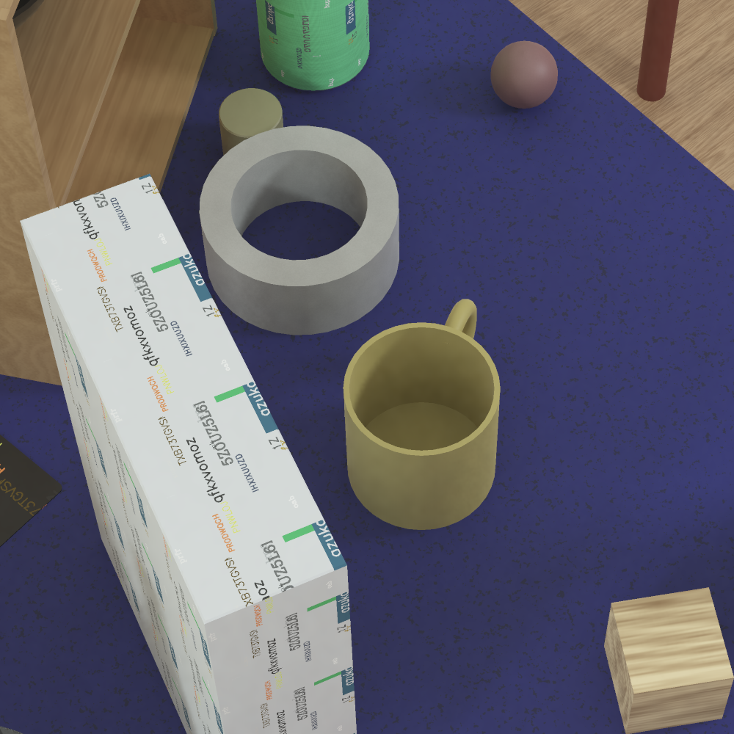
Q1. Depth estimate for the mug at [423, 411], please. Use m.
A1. around 1.199 metres

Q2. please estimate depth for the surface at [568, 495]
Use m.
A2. around 1.174 metres

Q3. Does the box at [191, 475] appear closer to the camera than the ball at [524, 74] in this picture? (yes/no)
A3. yes

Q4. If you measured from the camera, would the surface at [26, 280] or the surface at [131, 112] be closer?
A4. the surface at [26, 280]

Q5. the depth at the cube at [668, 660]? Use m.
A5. around 1.068 metres

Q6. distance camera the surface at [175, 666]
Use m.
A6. around 1.021 metres

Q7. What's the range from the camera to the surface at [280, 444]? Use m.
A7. around 0.863 metres

